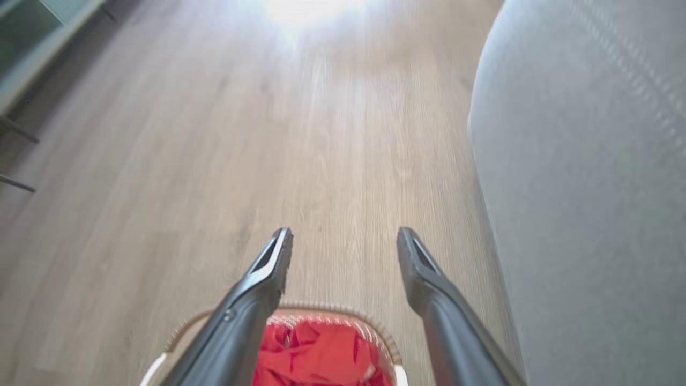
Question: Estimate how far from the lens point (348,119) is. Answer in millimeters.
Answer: 626 mm

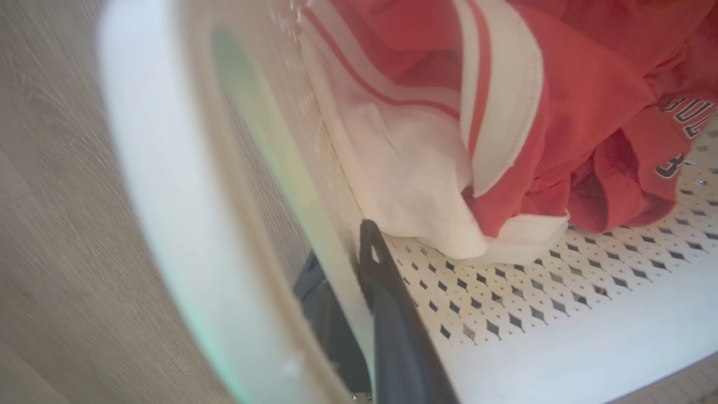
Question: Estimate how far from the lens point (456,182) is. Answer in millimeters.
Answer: 130 mm

